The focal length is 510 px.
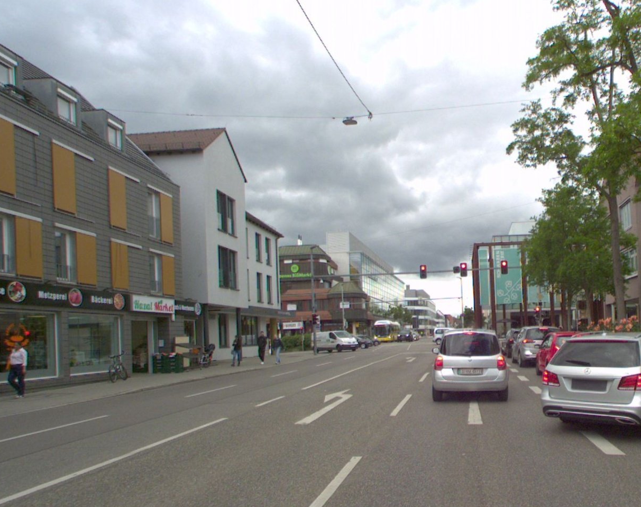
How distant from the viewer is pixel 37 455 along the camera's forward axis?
7.60m

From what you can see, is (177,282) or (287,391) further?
(177,282)

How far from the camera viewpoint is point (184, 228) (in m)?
31.0

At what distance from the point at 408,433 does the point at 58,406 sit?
10.7 meters

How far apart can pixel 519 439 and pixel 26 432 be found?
840 centimetres

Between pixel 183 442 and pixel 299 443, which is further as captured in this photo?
pixel 183 442

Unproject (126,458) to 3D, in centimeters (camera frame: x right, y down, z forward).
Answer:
(-226, 250, 684)

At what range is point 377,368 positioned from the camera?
20.5m

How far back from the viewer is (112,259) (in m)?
23.1

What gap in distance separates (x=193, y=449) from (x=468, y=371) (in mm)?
5551

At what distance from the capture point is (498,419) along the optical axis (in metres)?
7.87

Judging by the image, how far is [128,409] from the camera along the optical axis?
40.9ft

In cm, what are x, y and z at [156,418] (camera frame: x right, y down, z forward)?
(-288, 306, 1035)

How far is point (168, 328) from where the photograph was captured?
26.2 meters

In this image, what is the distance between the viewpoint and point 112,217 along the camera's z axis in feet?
77.0

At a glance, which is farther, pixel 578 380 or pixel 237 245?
pixel 237 245

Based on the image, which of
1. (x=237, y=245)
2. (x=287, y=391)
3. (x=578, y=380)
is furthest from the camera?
(x=237, y=245)

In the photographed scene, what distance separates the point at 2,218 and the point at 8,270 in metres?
1.56

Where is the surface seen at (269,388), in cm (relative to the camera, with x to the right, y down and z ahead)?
(-127, 373, 1483)

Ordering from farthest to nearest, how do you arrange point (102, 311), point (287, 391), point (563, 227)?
point (563, 227)
point (102, 311)
point (287, 391)

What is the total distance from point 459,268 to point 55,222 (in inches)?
998

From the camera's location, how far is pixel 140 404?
13.2 m

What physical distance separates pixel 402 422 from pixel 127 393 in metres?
11.7
